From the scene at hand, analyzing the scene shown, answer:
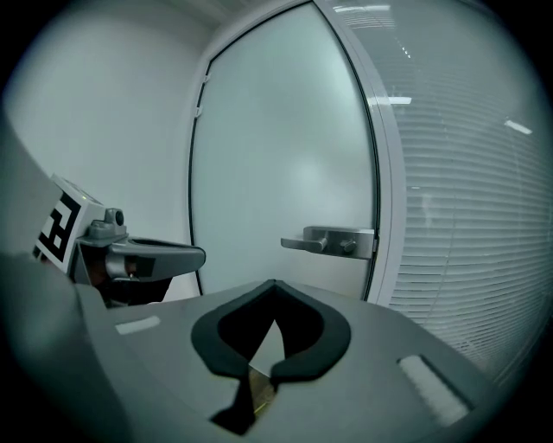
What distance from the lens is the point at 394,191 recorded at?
8.13 inches

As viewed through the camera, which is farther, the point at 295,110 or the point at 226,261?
the point at 226,261

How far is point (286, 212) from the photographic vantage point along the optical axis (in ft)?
1.228

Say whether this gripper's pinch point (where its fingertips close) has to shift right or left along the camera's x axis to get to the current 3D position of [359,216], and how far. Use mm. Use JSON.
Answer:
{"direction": "right", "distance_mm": 201}

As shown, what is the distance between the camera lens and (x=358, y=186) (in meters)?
0.267

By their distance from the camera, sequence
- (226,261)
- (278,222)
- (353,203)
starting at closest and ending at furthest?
(353,203), (278,222), (226,261)

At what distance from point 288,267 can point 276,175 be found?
286mm

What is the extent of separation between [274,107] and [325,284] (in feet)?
1.880

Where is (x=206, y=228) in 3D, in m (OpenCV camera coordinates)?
(-0.340, 0.042, 0.594)

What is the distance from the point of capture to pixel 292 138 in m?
0.339

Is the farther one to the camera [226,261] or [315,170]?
[226,261]

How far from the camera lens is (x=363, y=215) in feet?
0.881

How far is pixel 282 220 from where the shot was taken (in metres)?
0.385

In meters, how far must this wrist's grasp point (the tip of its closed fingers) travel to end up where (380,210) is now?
0.264

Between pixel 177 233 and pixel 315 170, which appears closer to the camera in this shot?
pixel 315 170

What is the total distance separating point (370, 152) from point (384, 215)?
0.475 ft

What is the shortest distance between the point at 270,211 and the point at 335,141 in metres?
0.267

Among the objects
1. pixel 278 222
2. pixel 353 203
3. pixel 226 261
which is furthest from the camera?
pixel 226 261

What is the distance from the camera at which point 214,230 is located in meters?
0.564

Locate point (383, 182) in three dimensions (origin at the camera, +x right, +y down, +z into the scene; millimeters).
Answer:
(218, -78, 217)

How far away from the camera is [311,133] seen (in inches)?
12.14

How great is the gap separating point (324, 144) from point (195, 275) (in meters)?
0.921

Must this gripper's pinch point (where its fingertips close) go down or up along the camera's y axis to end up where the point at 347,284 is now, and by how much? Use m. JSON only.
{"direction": "down", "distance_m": 0.115}

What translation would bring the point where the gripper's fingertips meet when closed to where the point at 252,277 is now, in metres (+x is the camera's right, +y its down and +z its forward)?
(-0.085, 0.168, 0.370)

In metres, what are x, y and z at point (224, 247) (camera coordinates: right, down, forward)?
(-0.230, 0.122, 0.546)

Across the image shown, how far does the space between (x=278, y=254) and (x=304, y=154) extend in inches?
12.02

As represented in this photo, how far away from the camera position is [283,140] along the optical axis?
1.160 ft
